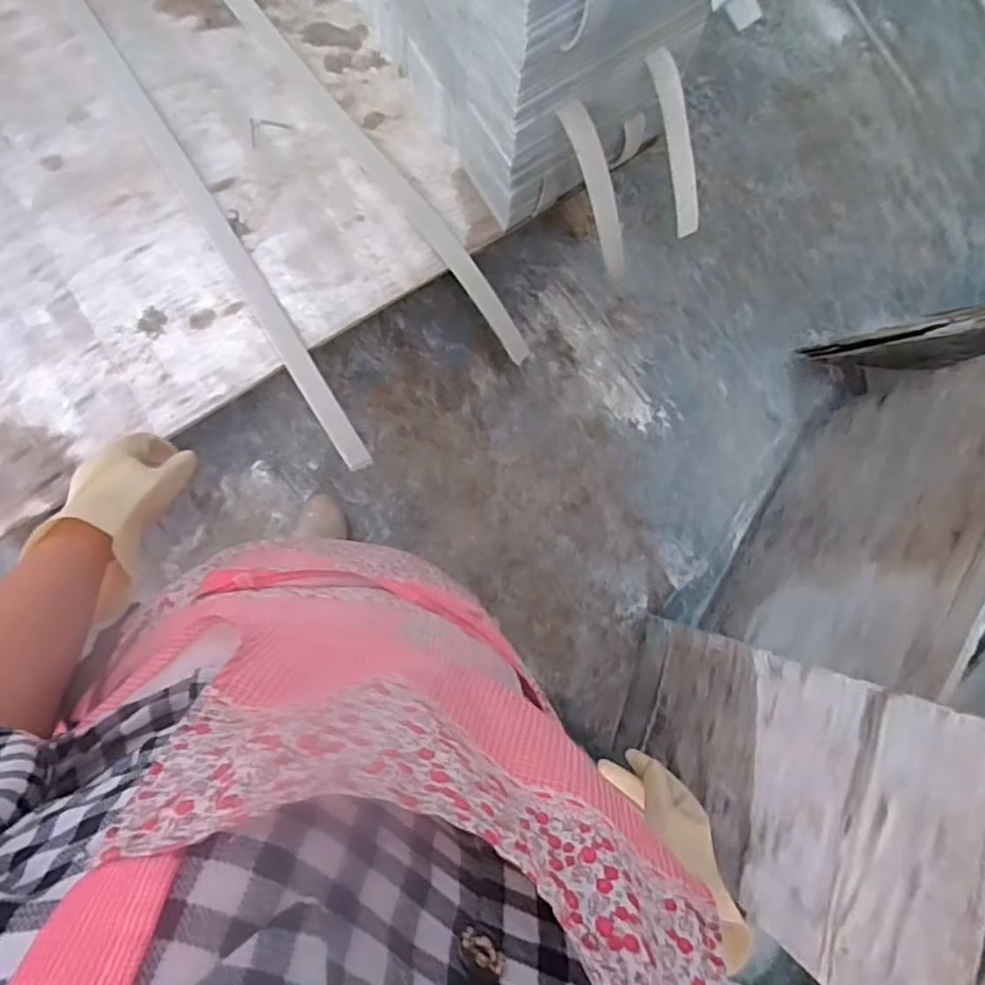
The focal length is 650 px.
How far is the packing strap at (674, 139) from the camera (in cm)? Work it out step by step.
Endpoints: (659, 47), (693, 232)
True size ≈ 25.5 cm
Size in pixels = sqrt((693 - 659)^2 + (232 - 47)^2) = 188 px
Depth = focal length * true size / size in pixels = 650 * 25.5 / 188 = 88.2 cm
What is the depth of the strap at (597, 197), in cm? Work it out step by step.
Endpoints: (569, 101), (624, 270)
True size ≈ 23.9 cm
Size in pixels = sqrt((624 - 569)^2 + (270 - 101)^2) = 178 px
Depth = focal length * true size / size in pixels = 650 * 23.9 / 178 = 87.3 cm
